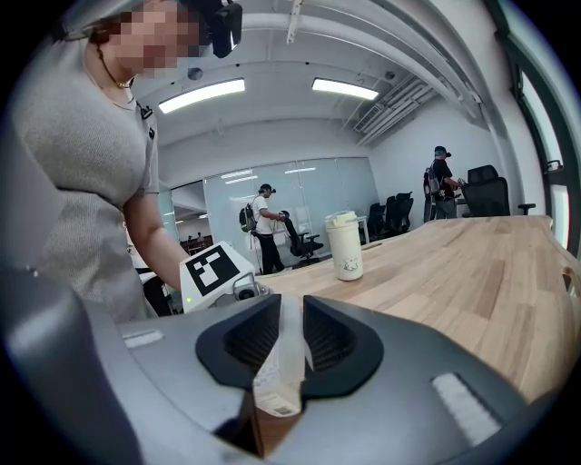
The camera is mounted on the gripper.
Camera distance of the point at (277,158)? Roughly is fine. 299 centimeters.
Which one is more distant from the lens: the point at (259,143) or the point at (411,280)? The point at (259,143).
depth of the point at (251,153)
Roughly is fine. 288 centimeters.
Tell me the distance from the viewpoint to the point at (240,135). Roughly is fine. 279 centimeters.
From the camera, how far is the point at (280,189)? Roughly is fine. 307 centimeters.
What's the camera's distance to the point at (203,196)? Roughly is fine. 287 centimeters.
